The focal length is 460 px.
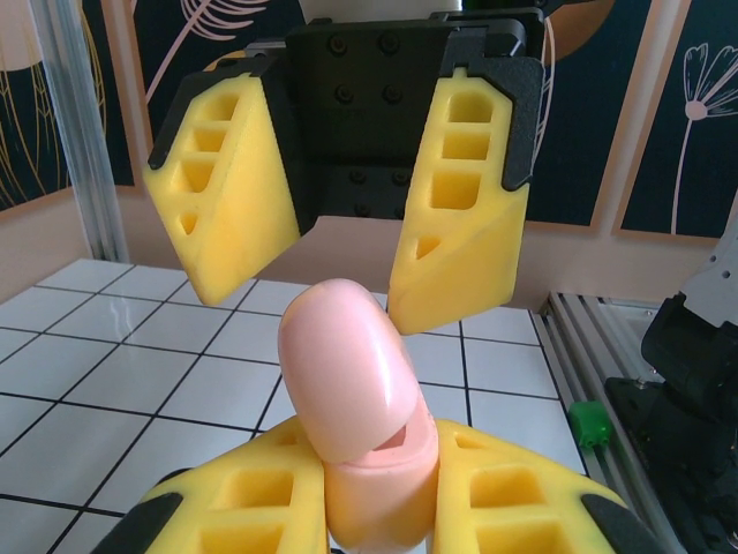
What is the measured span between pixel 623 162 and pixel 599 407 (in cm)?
34.7

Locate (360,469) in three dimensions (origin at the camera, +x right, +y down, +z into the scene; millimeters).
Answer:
(-1, 29, 69)

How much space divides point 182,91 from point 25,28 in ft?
2.186

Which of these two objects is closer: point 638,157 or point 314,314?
point 314,314

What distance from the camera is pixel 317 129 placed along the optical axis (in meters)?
0.157

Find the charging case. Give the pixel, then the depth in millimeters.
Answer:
(352, 381), 69 millimeters

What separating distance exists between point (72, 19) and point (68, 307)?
39.6cm

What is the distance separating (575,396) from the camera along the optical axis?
1.652ft

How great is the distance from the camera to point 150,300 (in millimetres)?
621

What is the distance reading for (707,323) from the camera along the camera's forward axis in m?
0.348

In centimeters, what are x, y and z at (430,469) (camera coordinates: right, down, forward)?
(1.0, 3.0, 7.1)

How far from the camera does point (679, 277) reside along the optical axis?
0.672m

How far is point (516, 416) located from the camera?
18.06 inches

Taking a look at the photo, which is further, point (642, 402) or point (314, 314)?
point (642, 402)

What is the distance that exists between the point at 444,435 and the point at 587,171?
0.642 metres

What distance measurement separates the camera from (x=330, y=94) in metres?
0.147

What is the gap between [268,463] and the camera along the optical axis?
7.2 centimetres

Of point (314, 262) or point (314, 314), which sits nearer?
point (314, 314)
